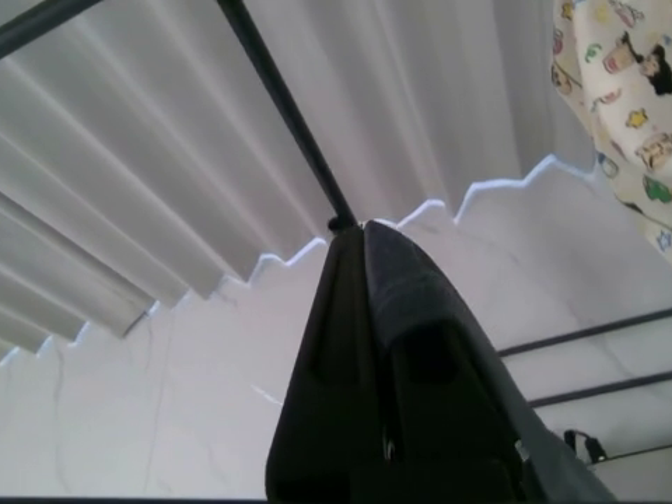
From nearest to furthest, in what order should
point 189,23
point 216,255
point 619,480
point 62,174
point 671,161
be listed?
point 671,161 < point 619,480 < point 189,23 < point 62,174 < point 216,255

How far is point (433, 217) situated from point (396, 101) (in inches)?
17.44

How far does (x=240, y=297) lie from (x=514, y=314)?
92.5cm

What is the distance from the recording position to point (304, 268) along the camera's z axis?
5.267 ft

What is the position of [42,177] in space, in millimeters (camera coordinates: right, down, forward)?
(-825, -210, 1251)

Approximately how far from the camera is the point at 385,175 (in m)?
1.43

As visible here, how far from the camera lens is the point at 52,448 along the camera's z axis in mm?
1588

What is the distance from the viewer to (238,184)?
4.600ft

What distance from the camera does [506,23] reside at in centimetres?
107.6

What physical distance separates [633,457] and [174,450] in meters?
1.22

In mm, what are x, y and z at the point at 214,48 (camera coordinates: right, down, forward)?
(-285, -480, 1062)

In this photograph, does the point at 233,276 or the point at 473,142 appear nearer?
the point at 473,142

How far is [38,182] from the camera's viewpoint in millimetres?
1261

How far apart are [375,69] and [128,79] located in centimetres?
60.9

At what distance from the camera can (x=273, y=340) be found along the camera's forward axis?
4.873 feet

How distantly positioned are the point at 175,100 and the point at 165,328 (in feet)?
2.95

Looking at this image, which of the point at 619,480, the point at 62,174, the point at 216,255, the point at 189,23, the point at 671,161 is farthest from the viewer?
the point at 216,255

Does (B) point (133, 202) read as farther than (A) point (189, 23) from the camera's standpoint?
Yes

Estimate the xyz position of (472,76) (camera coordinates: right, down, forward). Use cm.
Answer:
(35.5, -45.6, 118.7)

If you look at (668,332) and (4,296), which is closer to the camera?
(668,332)

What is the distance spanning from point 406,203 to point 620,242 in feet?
2.06

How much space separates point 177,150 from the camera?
1.28m

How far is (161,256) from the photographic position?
1.55m
